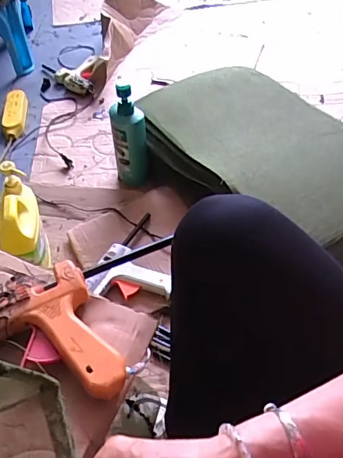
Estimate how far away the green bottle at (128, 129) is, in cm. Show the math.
Edges: (122, 83), (137, 186)
Actual size ≈ 23.3 cm
Size in the image = √((137 - 122)² + (186 - 83)²) = 104 px
Focal length ≈ 470 px
Distance from the camera = focal length × actual size / size in the image = 470 × 23.3 / 104 = 105.3 cm
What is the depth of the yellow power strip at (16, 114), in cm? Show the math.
Edges: (18, 89), (11, 138)
Actual size ≈ 14.3 cm
Size in the image = √((18 - 11)² + (138 - 89)²) = 49 px
Distance from the camera = focal length × actual size / size in the image = 470 × 14.3 / 49 = 137.2 cm
